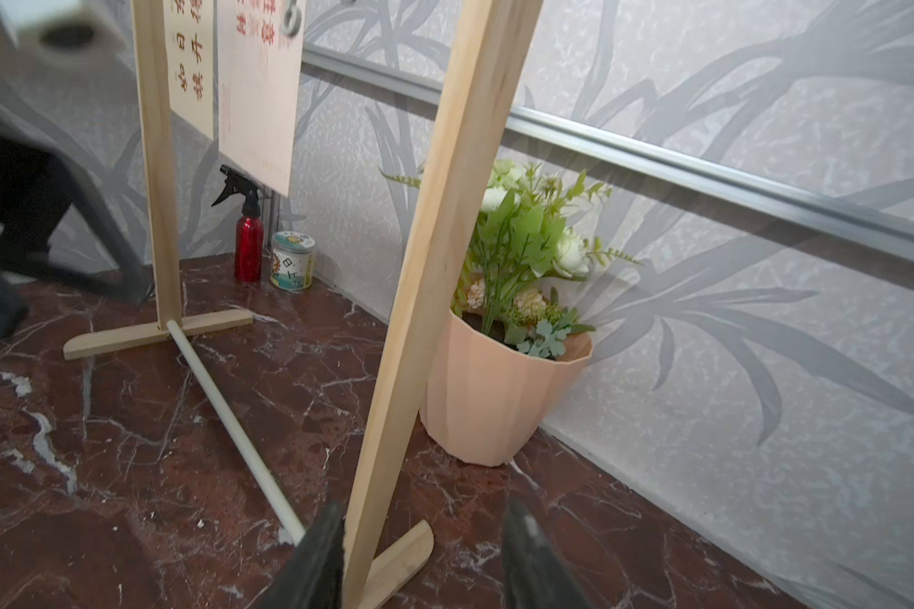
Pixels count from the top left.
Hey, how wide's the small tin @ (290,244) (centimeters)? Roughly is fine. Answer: Around 8cm, I'd say.
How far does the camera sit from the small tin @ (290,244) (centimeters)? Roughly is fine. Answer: Maybe 68cm.
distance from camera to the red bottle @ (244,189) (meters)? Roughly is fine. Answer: Close to 0.64m.
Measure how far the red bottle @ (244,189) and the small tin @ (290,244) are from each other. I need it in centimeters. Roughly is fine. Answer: My estimate is 12cm.
